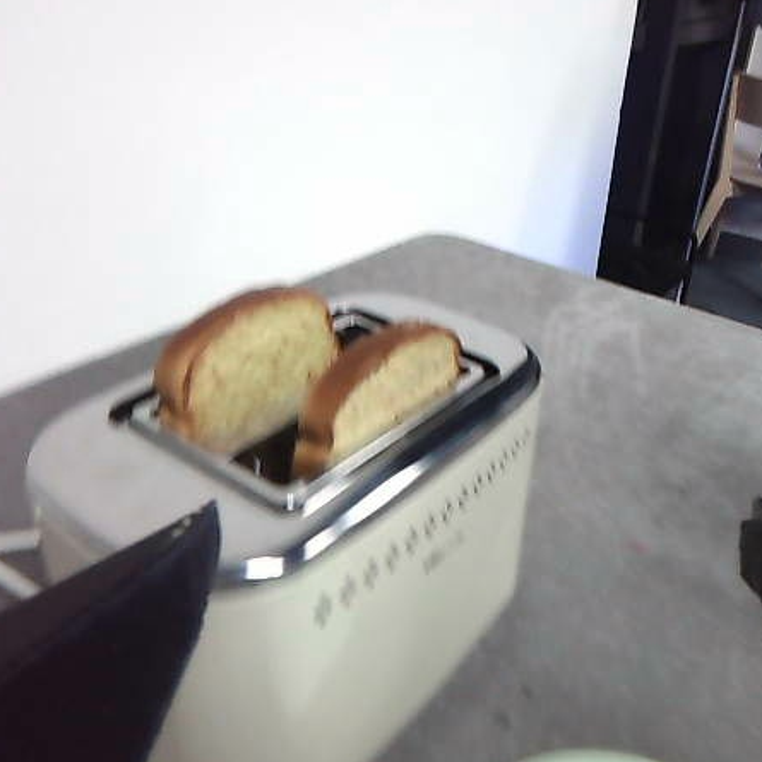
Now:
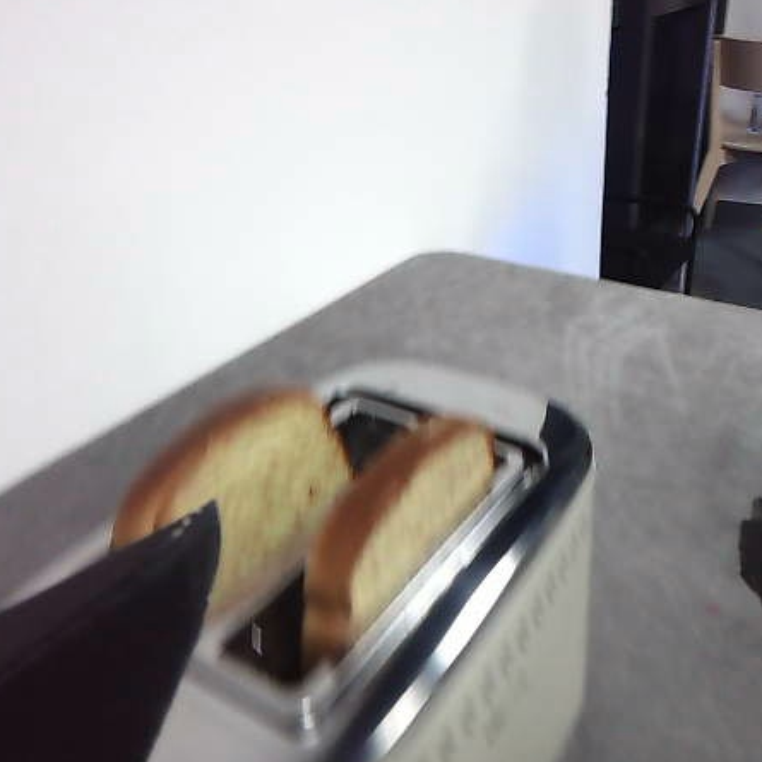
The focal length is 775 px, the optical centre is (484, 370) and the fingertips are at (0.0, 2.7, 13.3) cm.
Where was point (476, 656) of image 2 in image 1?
[423, 492]
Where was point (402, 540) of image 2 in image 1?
[378, 403]
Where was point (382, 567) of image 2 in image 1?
[360, 419]
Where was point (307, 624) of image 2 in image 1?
[298, 450]
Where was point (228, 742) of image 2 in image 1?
[231, 513]
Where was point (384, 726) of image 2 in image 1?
[346, 515]
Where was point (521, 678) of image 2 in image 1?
[458, 530]
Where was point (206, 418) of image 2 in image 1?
[235, 296]
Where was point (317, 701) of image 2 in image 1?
[299, 496]
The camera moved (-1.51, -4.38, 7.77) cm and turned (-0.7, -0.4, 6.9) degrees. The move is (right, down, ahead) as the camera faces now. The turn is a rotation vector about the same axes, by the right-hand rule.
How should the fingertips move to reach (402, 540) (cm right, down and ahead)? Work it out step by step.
Match in image 1: (378, 403)
Lens distortion: small
Without the rotation = (378, 403) rotated by (0.7, 0.4, -6.9) degrees = (388, 406)
Disparity in y = 406 - 540 = -134 px
Pixels from centre = 406 - 370 = 36 px
Depth = (focal length × move down - pixels from centre × move ahead) / disparity = (775 × (-4.38) - 36 × 7.77) / (-134) = (-3394.5 - 279.72) / (-134) = -3674.22 / (-134) = 27.4 cm
Right of the camera = (x - centre x) × depth / focal length = (402 - 484) × 27.4 / 775 = -2.9 cm
Down from the camera = (y - centre y) × depth / focal length = (540 - 370) × 27.4 / 775 = 6.0 cm
Offset = (right, down, depth) - fingertips = (-2.9, 6.0, 27.4) - (0.0, 2.7, 13.3) = (-2.9, 3.3, 14.1) cm
Between the fingers? no
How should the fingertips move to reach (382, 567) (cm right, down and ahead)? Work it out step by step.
Match in image 1: (360, 419)
Lens distortion: small
Without the rotation = (360, 419) rotated by (0.7, 0.4, -6.9) degrees = (372, 424)
Disparity in y = 424 - 567 = -143 px
Pixels from centre = 424 - 370 = 54 px
Depth = (focal length × move down - pixels from centre × move ahead) / disparity = (775 × (-4.38) - 54 × 7.77) / (-143) = (-3394.5 - 419.58) / (-143) = -3814.08 / (-143) = 26.7 cm
Right of the camera = (x - centre x) × depth / focal length = (382 - 484) × 26.7 / 775 = -3.5 cm
Down from the camera = (y - centre y) × depth / focal length = (567 - 370) × 26.7 / 775 = 6.8 cm
Offset = (right, down, depth) - fingertips = (-3.5, 6.8, 26.7) - (0.0, 2.7, 13.3) = (-3.5, 4.1, 13.4) cm
Between the fingers? no
